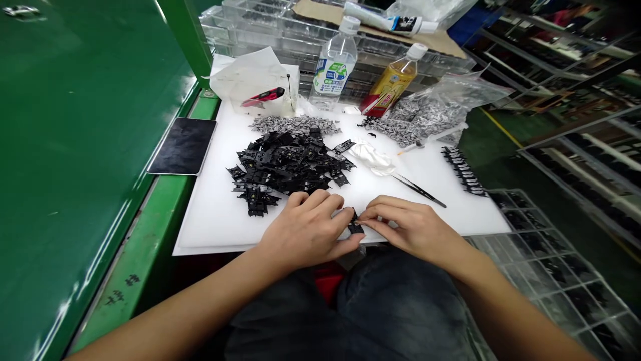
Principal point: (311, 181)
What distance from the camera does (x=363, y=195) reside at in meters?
0.301

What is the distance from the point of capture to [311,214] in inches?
7.80

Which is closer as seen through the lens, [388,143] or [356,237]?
[356,237]

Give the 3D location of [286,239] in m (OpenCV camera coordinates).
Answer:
(-0.030, 0.094, 0.194)

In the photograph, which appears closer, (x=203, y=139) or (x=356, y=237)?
(x=356, y=237)

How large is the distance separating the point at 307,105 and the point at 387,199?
32.9cm

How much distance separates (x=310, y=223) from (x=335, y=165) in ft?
0.504

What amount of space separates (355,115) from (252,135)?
0.271 meters

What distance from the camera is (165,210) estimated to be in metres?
0.233

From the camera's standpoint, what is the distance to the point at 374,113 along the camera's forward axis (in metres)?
0.418

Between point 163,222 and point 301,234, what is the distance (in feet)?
0.660

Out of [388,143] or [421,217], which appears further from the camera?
[388,143]

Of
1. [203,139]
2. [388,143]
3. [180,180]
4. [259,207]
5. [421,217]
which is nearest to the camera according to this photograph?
[421,217]

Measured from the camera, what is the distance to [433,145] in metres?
0.403

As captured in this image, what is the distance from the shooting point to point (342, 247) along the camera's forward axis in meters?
0.214

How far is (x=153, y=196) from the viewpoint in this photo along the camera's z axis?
0.240 m

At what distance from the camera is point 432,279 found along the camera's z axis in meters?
0.291

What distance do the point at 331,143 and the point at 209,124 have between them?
0.814 ft

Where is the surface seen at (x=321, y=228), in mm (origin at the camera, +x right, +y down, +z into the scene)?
(12, 72, 186)

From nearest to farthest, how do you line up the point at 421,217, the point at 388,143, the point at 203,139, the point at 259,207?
the point at 421,217
the point at 259,207
the point at 203,139
the point at 388,143

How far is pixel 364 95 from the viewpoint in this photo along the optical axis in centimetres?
43.5

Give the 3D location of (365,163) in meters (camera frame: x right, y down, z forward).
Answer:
(0.113, -0.049, 0.327)

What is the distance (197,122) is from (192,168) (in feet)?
0.447
